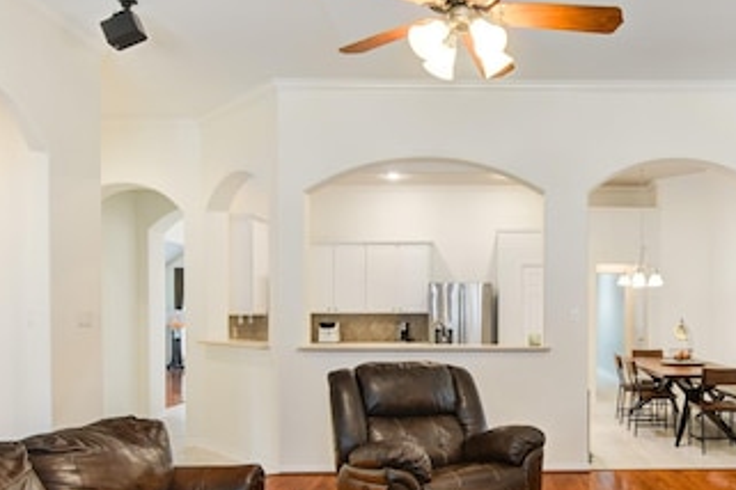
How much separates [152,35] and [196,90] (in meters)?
1.10

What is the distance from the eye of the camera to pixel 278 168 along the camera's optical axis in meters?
5.91

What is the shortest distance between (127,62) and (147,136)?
148cm

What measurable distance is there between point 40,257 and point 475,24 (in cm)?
311

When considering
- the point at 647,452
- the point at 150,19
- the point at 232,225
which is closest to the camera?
the point at 150,19

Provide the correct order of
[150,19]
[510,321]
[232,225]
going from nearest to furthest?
[150,19]
[232,225]
[510,321]

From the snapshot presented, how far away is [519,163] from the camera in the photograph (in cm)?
555

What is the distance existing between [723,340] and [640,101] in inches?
158

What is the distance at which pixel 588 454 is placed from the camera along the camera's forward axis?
5229mm

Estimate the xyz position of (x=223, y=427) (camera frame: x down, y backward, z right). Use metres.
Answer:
(1.75, -6.65, -1.31)

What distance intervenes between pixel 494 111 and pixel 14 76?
127 inches

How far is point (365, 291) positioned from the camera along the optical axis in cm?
853

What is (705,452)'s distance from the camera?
5744 millimetres

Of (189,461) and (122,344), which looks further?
(122,344)

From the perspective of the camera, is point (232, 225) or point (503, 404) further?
point (232, 225)

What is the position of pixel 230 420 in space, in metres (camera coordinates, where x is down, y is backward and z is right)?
(1.66, -6.56, -1.23)

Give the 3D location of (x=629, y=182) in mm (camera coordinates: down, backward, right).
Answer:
(-896, -9161, 3693)

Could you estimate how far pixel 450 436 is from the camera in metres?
3.96

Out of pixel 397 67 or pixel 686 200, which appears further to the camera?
pixel 686 200

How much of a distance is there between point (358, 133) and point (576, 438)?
309 centimetres

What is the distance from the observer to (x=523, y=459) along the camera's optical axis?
138 inches

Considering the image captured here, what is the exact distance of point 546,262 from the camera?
17.9ft

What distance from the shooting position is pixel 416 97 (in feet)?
18.8
